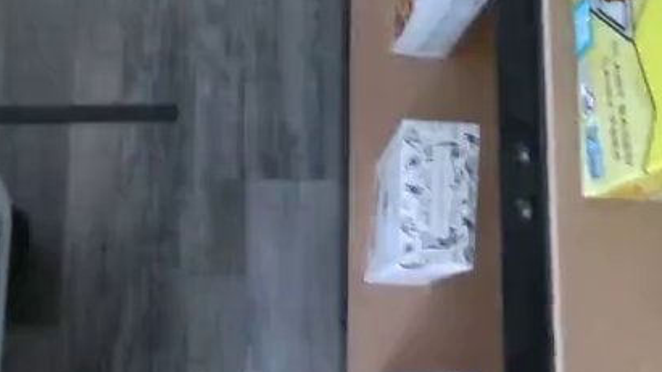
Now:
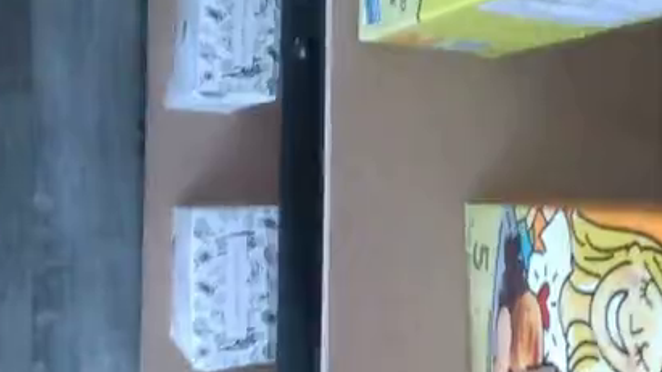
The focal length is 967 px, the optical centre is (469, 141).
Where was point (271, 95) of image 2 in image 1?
[468, 264]
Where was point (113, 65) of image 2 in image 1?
[317, 245]
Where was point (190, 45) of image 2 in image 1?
[391, 220]
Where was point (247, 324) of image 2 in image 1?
out of view
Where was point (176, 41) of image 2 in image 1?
[377, 216]
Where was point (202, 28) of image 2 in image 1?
[402, 203]
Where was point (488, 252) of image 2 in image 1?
out of view
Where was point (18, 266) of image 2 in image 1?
out of view
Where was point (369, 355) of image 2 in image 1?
out of view
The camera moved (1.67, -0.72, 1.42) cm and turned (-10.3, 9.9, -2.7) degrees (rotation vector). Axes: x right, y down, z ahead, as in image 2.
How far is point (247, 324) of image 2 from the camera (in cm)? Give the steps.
In image 1: out of view, so can't triangulate
Estimated depth ~ 75.9 cm
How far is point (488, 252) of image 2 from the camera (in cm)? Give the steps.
In image 1: out of view, so can't triangulate
Estimated depth ~ 29.6 cm
